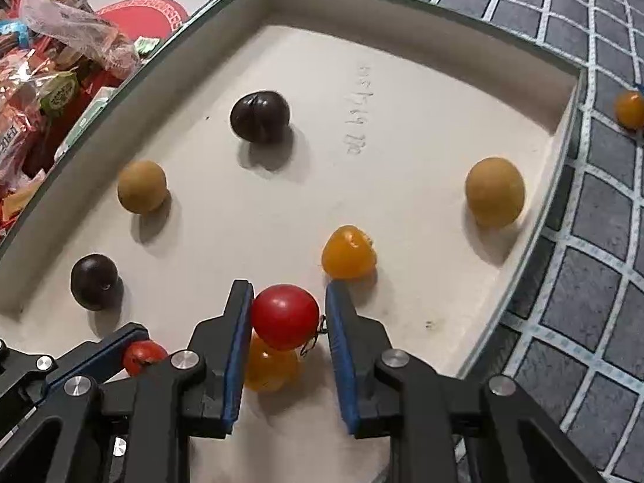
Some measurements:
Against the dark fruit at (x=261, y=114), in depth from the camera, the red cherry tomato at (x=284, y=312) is closer.
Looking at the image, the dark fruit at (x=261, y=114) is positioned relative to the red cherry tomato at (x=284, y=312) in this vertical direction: up.
